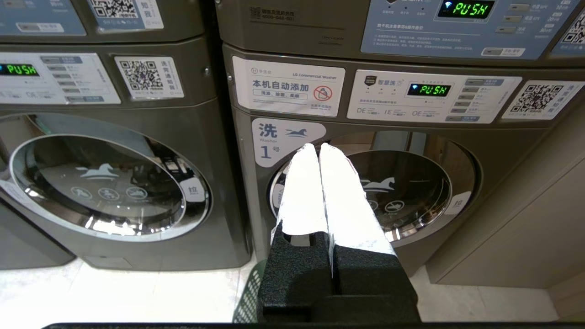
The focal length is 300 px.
In this image, the depth of pixel <370, 138> is roughly 60.8 centimeters.
Measured from the camera, pixel <513, 278> is 115.6 centimeters away.
The estimated depth of the floor at <114, 292> from the camera is 116.1 centimeters.
In the real scene, pixel <41, 229> and the floor at <114, 292> are separated by 35.2 centimeters, point to point.
From the lens, pixel <341, 101> is about 53.0 centimeters away.
The range from the camera to pixel <384, 142> is 61.6 centimeters.
Measured from the camera, the farther of pixel <417, 209> and pixel <401, 87> is pixel <417, 209>.
